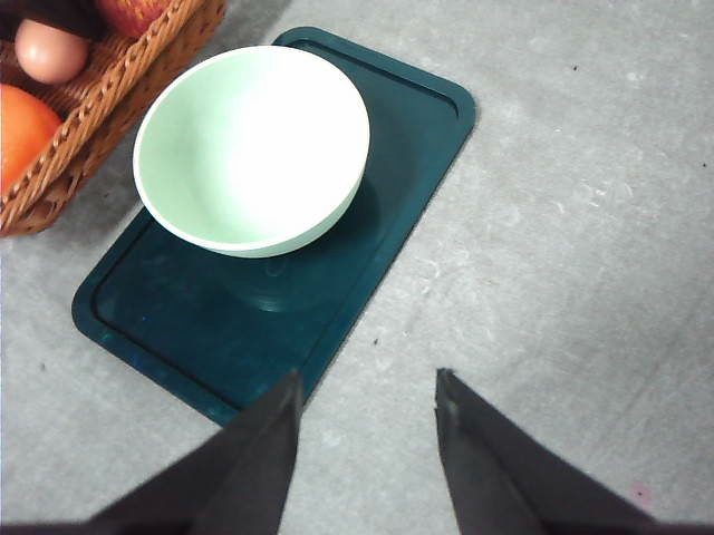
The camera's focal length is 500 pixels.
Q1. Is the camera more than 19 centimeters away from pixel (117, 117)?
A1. Yep

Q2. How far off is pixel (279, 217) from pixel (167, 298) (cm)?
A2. 8.6

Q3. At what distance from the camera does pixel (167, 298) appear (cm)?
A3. 31.8

